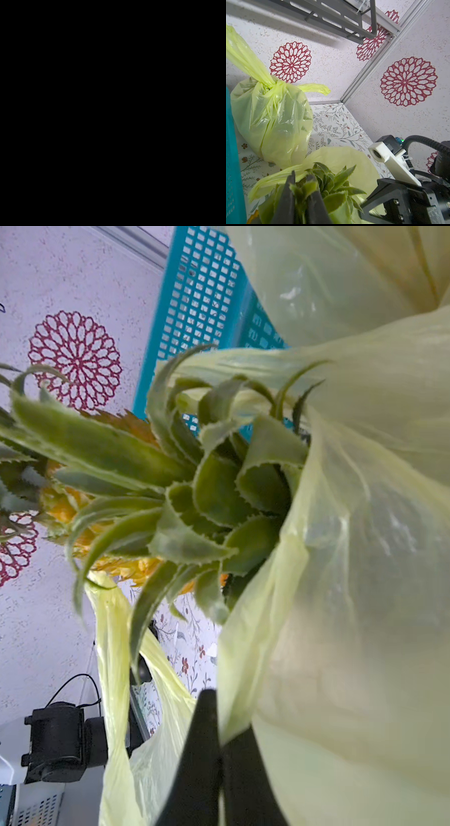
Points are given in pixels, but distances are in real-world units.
distance from pixel <292, 206> to pixel <339, 112> is roughly 65 centimeters
In camera coordinates, pixel <373, 83> has a depth of 76 centimeters.
Of pixel <270, 51> and pixel <229, 127>, the one farther from the camera is pixel <270, 51>.
In the real scene, pixel <332, 51> and pixel <373, 83> are separated by 34 centimeters, point to point.
When pixel <332, 51> and pixel <339, 112> are compared by camera distance, the farther is pixel <339, 112>.
The actual distance between pixel <270, 51> and pixel <378, 60> is close to 55 centimeters.
Pixel <378, 60> appears at a camera distance of 72 centimeters.
In this image, the depth of pixel <292, 206> is roughly 6 centimeters.
